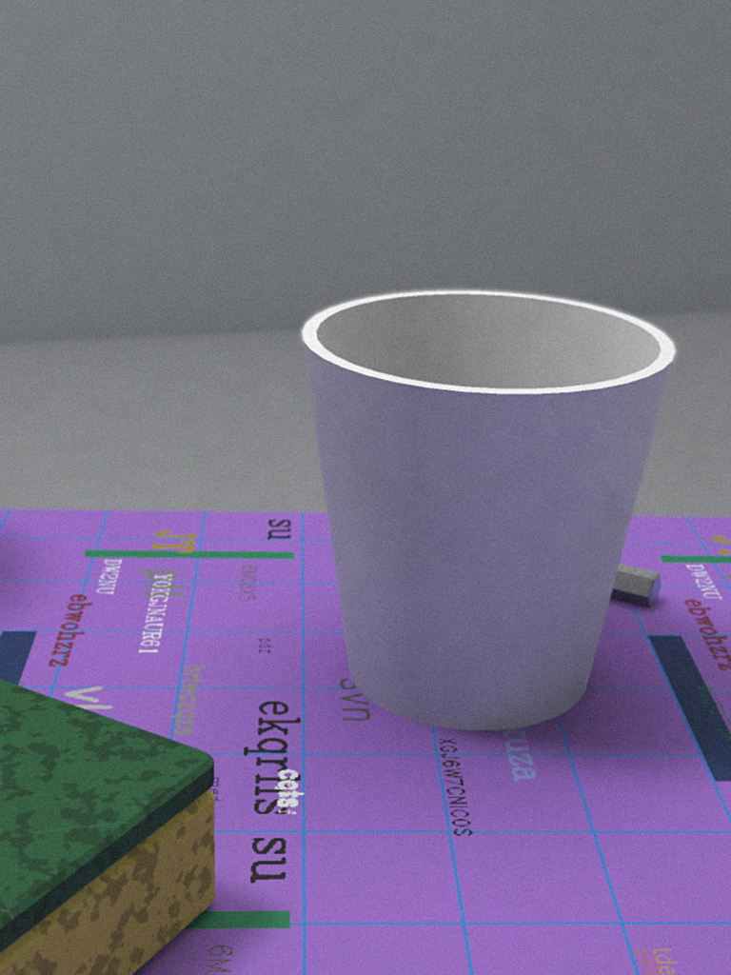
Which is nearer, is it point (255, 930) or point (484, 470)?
point (255, 930)

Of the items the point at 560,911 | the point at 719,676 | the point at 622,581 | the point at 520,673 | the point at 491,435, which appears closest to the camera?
the point at 560,911

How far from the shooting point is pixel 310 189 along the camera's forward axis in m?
2.982

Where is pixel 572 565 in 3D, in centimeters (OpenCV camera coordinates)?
(4.3, 1.6, 31.8)

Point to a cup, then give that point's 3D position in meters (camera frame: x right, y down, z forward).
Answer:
(480, 491), at (0.023, 0.001, 0.304)

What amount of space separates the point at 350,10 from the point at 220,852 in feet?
9.067

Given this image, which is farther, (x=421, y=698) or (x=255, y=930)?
(x=421, y=698)

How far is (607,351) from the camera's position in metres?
0.352

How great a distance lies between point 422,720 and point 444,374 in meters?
0.085

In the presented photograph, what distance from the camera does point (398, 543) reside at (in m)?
0.316

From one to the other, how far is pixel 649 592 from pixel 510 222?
2.792 metres

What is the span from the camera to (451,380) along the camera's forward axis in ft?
1.210

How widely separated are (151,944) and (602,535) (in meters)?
0.126

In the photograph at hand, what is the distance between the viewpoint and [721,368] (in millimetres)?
2912

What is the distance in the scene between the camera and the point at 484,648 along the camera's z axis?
0.323 meters

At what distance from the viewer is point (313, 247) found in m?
3.026

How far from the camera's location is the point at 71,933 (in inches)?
9.28

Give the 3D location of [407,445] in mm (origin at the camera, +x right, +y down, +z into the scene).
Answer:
(8, -8, 304)
